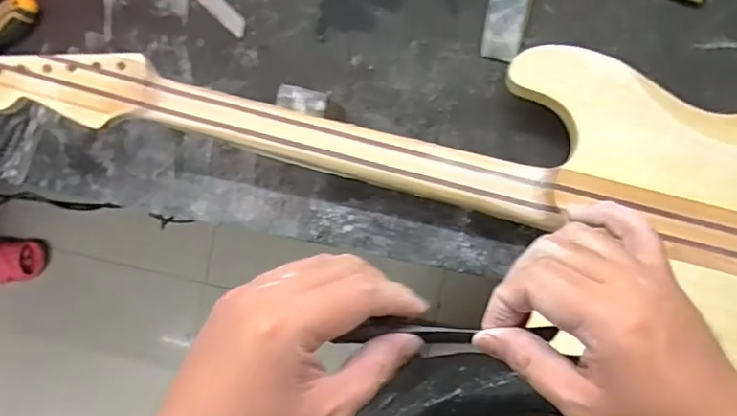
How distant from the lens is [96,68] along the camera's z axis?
61.4 centimetres

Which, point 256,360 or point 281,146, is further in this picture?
point 281,146

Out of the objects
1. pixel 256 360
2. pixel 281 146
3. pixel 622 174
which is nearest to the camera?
pixel 256 360

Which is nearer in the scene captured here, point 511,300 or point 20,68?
point 511,300

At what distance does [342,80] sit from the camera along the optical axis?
0.659 m

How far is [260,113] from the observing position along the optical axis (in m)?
0.602

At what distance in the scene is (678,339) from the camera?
25.5 centimetres

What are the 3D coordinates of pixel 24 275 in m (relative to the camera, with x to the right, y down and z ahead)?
(-0.904, 0.188, 1.633)

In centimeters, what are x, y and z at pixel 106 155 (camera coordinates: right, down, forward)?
(-30.1, -5.7, 72.2)

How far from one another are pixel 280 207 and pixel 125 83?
0.192 meters

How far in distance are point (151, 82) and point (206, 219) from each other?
0.163 meters

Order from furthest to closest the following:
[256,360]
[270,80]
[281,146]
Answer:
[270,80] → [281,146] → [256,360]

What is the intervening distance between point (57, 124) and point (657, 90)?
0.669 meters

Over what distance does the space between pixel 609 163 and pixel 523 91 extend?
0.345ft

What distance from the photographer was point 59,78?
61.3 centimetres

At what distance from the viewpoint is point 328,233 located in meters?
0.654

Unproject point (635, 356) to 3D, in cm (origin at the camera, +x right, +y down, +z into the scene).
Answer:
(12.3, 6.8, 24.8)

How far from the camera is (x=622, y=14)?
58.4 centimetres

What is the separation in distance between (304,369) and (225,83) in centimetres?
48.9

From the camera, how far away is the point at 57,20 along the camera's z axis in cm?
75.6

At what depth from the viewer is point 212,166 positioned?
27.12 inches

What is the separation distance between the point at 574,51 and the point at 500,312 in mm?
328

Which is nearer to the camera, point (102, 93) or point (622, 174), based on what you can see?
point (622, 174)
